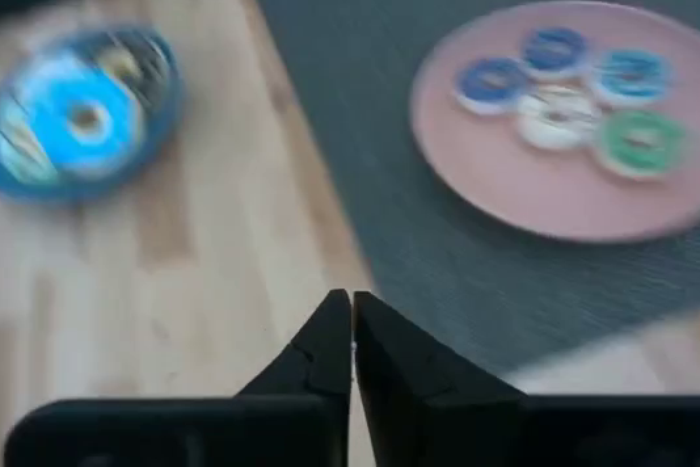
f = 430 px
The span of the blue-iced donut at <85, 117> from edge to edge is 8.3 centimetres.
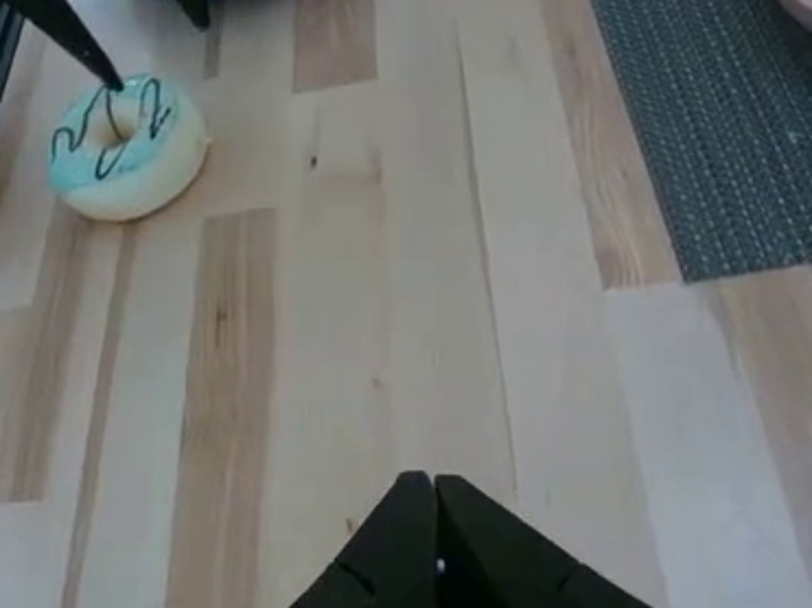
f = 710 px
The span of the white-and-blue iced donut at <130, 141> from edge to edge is 7.8 centimetres.
